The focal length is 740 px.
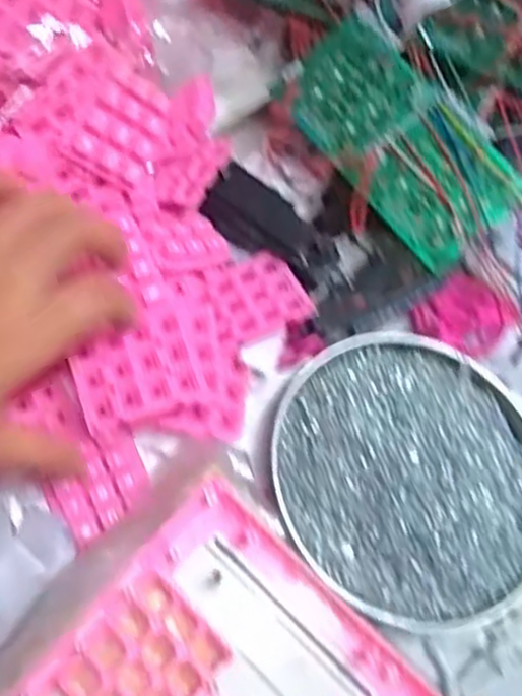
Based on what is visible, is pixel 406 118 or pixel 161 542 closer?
pixel 161 542

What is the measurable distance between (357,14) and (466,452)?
0.245m

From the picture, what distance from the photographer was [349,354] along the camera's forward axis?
40.6 centimetres

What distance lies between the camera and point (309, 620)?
0.350 metres

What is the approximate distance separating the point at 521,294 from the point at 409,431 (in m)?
0.101

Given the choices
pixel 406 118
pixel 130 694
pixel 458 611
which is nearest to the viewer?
pixel 130 694

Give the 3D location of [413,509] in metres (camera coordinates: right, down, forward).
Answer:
(0.071, 0.074, 0.376)

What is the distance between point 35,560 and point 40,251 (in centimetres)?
15.3

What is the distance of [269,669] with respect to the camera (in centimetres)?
34.2

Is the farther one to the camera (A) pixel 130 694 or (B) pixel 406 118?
(B) pixel 406 118

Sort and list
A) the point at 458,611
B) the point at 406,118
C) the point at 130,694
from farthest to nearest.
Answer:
the point at 406,118 > the point at 458,611 > the point at 130,694

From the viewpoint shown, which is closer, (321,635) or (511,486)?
(321,635)

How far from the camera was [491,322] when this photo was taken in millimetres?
433

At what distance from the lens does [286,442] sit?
38.9 cm

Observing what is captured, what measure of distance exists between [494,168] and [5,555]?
0.319 metres

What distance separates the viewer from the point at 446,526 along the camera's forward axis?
372mm

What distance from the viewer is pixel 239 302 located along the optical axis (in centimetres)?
40.0

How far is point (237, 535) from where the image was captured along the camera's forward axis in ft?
1.163

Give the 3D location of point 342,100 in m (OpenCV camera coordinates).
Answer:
(0.047, -0.144, 0.419)

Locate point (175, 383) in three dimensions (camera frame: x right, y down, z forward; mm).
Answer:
(-42, 16, 358)

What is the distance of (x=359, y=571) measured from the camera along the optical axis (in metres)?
0.381

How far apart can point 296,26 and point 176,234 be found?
160 millimetres
